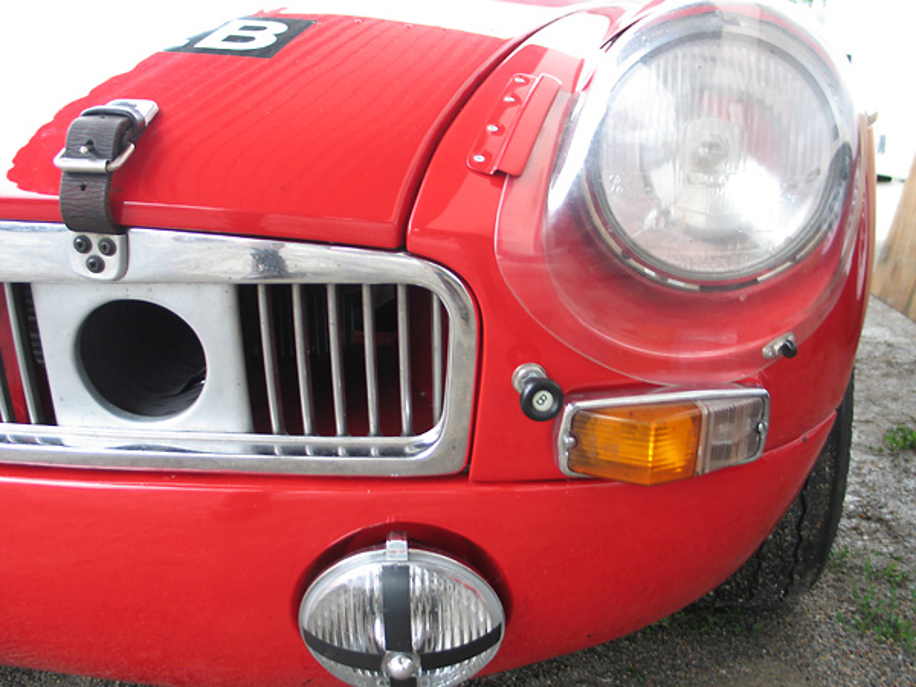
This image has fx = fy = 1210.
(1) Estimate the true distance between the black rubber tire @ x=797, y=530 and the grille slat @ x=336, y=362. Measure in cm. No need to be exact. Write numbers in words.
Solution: Fifty-four centimetres
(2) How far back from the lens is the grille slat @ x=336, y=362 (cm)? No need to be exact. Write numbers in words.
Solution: Eighty-seven centimetres
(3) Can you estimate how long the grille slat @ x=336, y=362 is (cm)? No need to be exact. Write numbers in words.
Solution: Eleven centimetres
